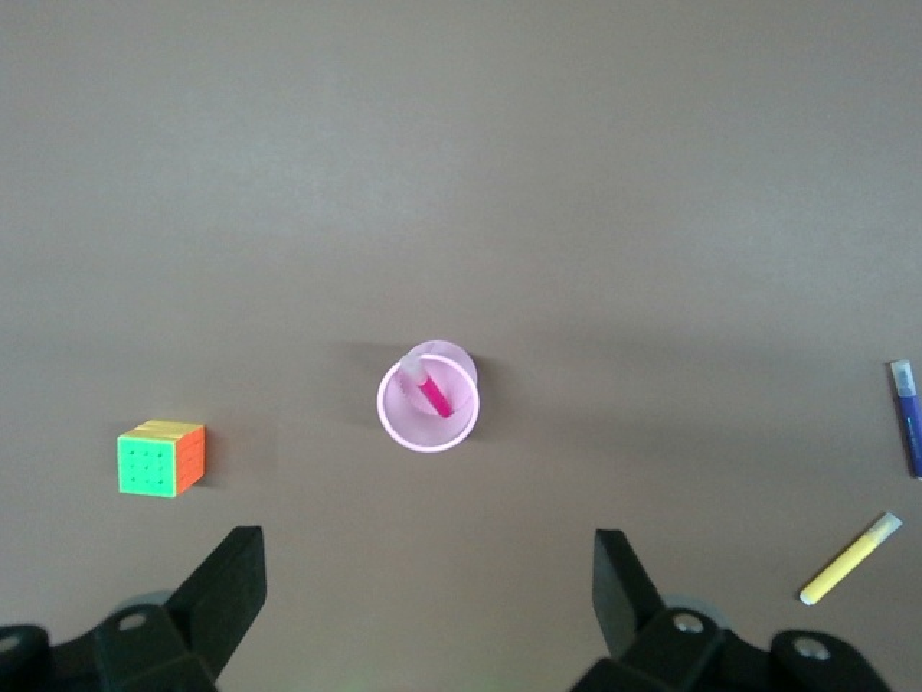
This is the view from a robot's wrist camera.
The side offset from the fingertips to the cup seen at (411, 421) works out to 4 cm to the left.
Moving straight along its axis, the tool tip reaches the level of the cup seen at (411, 421) after 38 cm.
